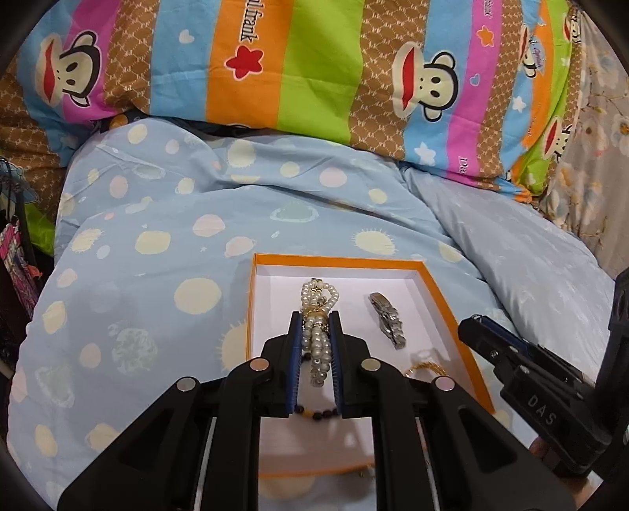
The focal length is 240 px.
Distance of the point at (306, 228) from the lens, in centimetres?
34.5 centimetres.

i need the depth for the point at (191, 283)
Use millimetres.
234 millimetres.

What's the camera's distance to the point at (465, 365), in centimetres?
18.9 centimetres.

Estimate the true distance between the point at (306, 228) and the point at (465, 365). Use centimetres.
27.0 centimetres.

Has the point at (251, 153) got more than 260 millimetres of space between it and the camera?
Yes.

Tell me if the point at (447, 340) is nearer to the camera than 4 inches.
No.

